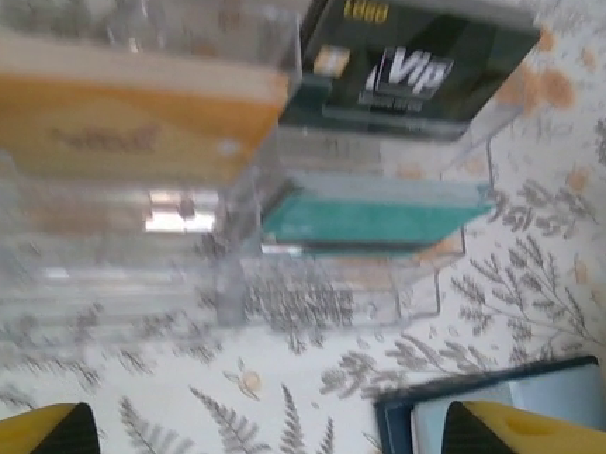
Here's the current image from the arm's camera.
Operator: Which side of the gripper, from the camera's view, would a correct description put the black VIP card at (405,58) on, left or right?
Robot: right
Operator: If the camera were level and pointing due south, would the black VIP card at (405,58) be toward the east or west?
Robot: west
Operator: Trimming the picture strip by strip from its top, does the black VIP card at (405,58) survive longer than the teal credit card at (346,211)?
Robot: no
